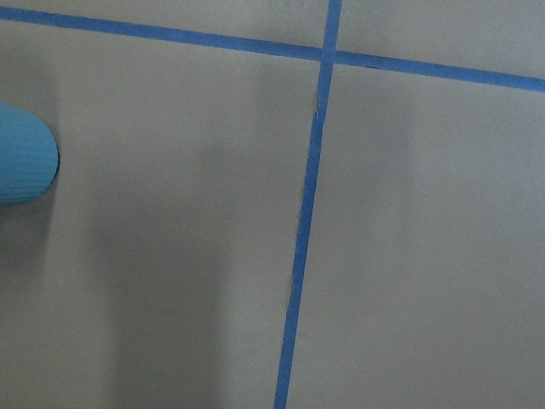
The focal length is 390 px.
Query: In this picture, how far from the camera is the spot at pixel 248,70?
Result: 312 mm
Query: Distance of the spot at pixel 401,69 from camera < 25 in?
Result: yes
